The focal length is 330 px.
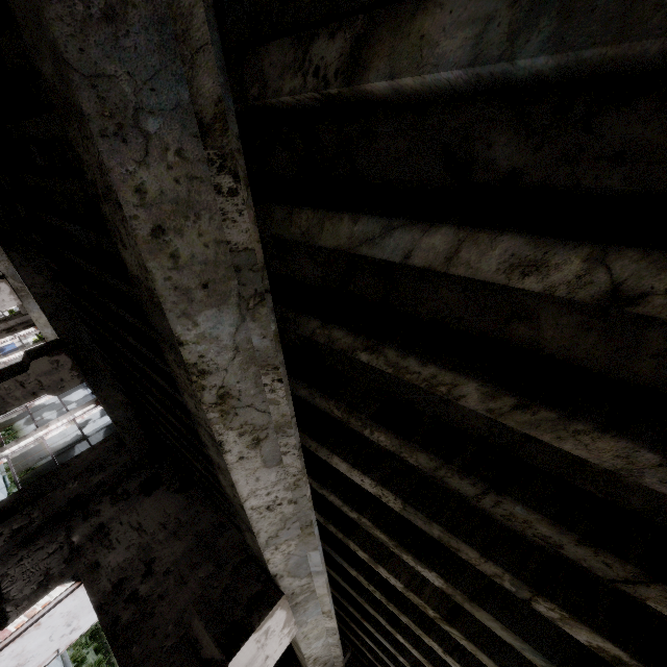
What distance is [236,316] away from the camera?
1522 millimetres

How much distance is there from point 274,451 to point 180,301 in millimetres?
1122

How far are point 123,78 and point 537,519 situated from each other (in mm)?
2095

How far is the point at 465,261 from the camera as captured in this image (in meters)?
1.02

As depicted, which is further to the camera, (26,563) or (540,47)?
(26,563)

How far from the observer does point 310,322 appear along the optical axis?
1.71 meters

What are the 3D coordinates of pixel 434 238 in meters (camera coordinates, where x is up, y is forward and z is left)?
(0.30, 1.05, -0.32)

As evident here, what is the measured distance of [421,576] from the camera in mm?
2453

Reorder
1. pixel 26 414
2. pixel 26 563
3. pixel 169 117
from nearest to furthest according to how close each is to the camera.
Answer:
pixel 169 117
pixel 26 563
pixel 26 414

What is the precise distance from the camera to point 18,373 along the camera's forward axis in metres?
5.79

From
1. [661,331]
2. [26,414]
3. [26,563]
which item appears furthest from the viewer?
[26,414]

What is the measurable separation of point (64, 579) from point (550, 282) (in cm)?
873

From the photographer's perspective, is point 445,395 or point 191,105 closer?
point 191,105

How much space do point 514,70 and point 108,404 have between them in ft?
27.9

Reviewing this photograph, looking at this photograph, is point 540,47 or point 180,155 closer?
point 540,47

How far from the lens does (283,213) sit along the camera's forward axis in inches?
57.4

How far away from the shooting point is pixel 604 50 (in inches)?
25.8

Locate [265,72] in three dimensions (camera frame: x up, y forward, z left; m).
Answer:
(0.93, 1.19, 0.24)

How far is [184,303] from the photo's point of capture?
1391mm

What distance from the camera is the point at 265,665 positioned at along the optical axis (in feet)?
9.20

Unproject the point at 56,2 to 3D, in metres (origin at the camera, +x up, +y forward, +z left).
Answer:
(0.87, 0.88, 0.73)

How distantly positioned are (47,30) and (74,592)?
8.59 m

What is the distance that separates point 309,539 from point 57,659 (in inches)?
515
